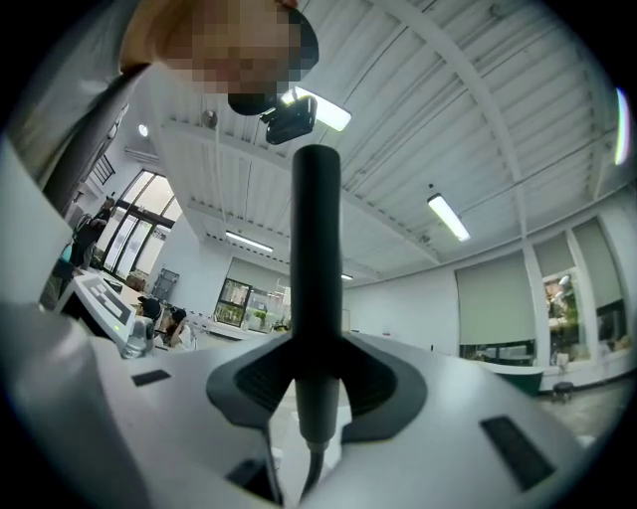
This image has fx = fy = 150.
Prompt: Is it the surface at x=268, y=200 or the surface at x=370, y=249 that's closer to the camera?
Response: surface at x=268, y=200

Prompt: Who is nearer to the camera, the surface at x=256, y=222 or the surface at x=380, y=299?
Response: surface at x=256, y=222

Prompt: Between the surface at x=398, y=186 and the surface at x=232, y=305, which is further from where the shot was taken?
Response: surface at x=232, y=305

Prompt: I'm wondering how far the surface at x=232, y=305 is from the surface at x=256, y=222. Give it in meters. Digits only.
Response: 2.90

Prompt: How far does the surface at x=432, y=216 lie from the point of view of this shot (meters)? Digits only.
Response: 1.98

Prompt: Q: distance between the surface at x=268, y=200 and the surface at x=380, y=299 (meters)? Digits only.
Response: 3.89

